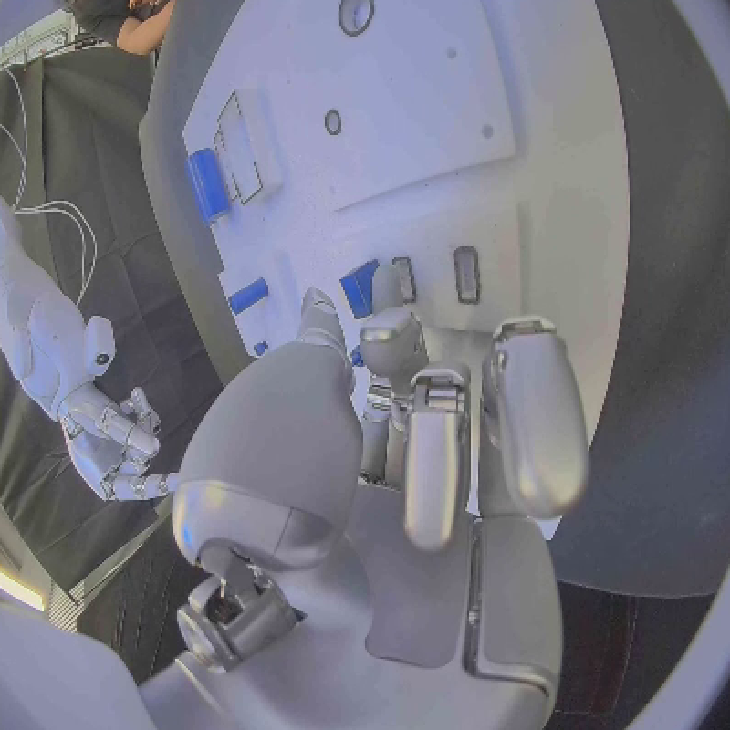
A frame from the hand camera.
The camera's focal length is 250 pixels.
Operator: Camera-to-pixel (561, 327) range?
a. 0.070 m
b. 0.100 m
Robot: b
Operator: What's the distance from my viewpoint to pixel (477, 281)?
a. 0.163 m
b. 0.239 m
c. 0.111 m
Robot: c
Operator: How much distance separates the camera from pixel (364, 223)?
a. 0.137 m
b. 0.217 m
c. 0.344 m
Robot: a
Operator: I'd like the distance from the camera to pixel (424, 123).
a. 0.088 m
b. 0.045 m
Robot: a
